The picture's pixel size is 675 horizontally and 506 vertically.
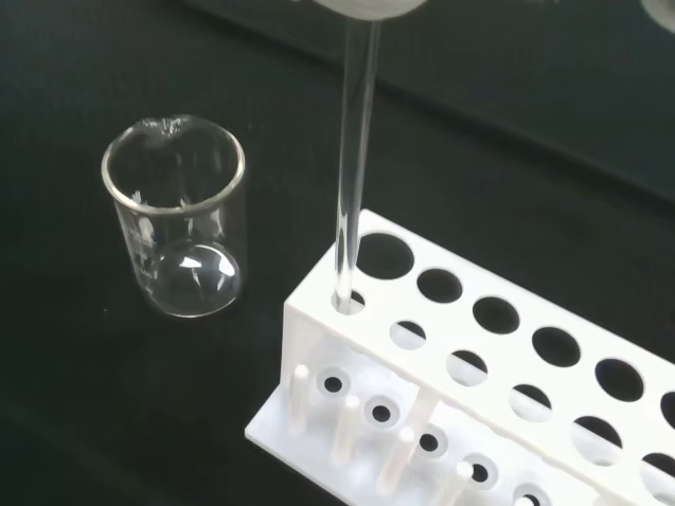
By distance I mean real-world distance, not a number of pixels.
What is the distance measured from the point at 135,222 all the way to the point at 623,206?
13.47 inches

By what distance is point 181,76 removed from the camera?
1.709 feet

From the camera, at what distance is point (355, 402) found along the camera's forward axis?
28.3 centimetres

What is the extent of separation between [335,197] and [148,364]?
0.564ft

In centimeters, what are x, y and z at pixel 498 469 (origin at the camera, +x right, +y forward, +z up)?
(8.3, 33.5, -11.2)

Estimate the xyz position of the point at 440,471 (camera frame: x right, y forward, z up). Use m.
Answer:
(0.052, 0.330, -0.111)

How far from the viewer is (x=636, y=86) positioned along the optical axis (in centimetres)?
56.6

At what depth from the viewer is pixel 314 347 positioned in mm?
320

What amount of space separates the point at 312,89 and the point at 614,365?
307mm

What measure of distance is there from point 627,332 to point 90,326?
0.321 m

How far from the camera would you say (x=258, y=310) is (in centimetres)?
38.8

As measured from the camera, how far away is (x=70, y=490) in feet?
1.033

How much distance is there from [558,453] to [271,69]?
1.283 ft

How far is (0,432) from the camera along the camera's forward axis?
330mm

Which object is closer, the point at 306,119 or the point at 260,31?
the point at 306,119

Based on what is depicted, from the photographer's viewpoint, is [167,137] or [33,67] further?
[33,67]

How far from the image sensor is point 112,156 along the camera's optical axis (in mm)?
325

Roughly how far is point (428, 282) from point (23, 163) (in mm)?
299

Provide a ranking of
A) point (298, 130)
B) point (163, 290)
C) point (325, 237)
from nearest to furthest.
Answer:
point (163, 290) → point (325, 237) → point (298, 130)

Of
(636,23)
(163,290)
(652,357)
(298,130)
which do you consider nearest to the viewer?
(652,357)

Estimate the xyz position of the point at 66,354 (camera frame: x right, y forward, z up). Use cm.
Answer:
(-14.9, 36.0, -5.6)

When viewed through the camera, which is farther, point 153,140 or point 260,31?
point 260,31

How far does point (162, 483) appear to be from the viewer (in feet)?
1.052
